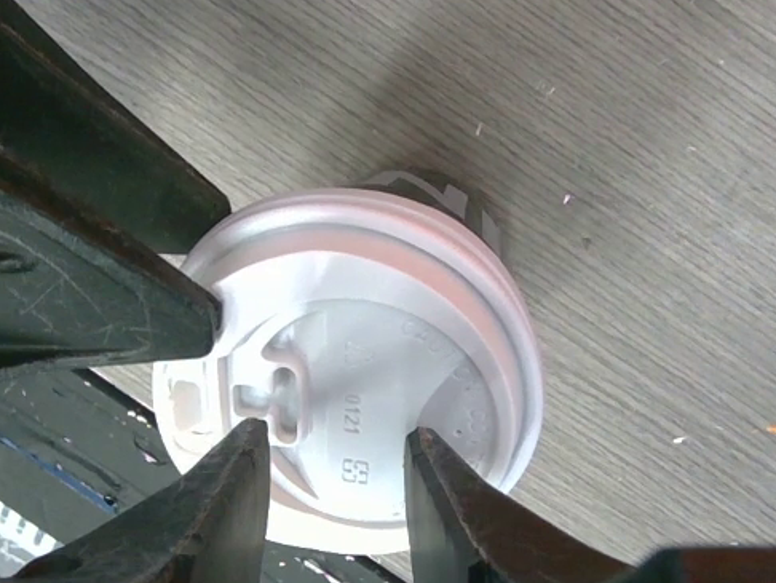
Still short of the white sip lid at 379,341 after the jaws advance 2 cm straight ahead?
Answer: nope
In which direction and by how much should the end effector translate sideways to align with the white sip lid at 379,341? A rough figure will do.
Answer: right: 1 cm
